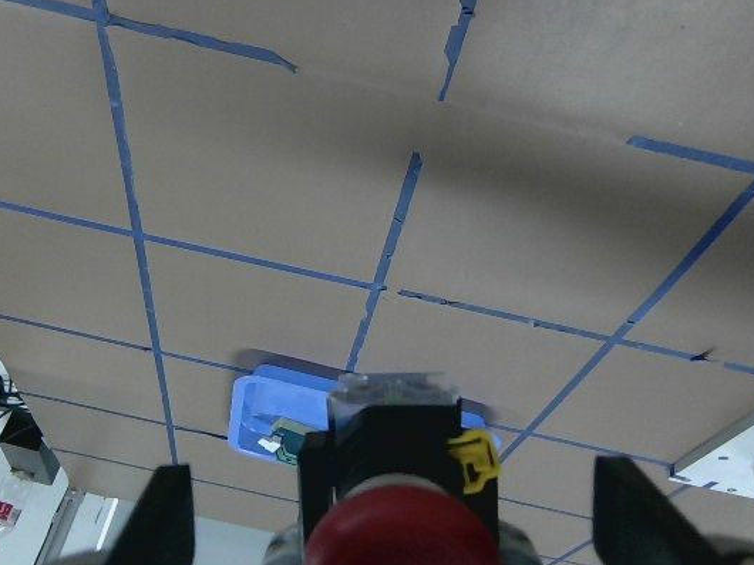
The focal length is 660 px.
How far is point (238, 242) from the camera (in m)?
0.626
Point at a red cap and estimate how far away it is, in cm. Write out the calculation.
Location: (409, 531)
Opposite edges: (313, 531), (488, 531)
Apparent size = 488 - 313 = 175 px
True size ≈ 3.4 cm
Distance from the camera = focal length × true size / apparent size = 660 × 3.4 / 175 = 12.8 cm
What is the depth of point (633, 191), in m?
0.497
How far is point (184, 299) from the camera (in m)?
0.723
